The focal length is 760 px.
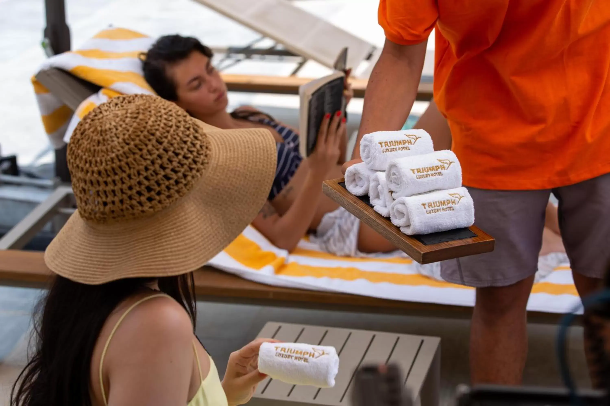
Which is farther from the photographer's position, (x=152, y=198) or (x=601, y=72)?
(x=601, y=72)

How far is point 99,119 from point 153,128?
0.32 feet

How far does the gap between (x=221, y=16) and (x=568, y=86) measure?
7.11 meters

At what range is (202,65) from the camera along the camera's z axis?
3113mm

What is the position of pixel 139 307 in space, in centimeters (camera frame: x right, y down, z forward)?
(-28, 18, 128)

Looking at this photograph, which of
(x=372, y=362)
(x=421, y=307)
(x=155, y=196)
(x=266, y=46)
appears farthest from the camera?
(x=266, y=46)

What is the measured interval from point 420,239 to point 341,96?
1526mm

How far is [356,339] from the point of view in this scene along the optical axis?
227 cm

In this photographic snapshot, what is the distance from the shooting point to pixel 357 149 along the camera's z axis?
5.84ft

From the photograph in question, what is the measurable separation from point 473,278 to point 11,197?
2650 mm

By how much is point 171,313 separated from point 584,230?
1045 mm

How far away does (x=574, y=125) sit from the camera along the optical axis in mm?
1704

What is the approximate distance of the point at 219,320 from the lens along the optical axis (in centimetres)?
323

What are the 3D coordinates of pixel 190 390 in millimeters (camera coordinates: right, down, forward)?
(-210, 344, 1393)

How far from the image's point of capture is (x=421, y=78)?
3.84 meters

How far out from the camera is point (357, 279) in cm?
269

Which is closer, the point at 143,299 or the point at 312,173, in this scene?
the point at 143,299

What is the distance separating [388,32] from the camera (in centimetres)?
176

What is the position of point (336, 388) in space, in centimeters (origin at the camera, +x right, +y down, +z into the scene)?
(8, 50, 204)

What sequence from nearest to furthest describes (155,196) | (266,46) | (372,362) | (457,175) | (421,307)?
(155,196) < (457,175) < (372,362) < (421,307) < (266,46)

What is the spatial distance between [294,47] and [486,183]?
2718 millimetres

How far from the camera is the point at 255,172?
142 cm

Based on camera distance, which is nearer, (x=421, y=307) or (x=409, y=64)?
(x=409, y=64)
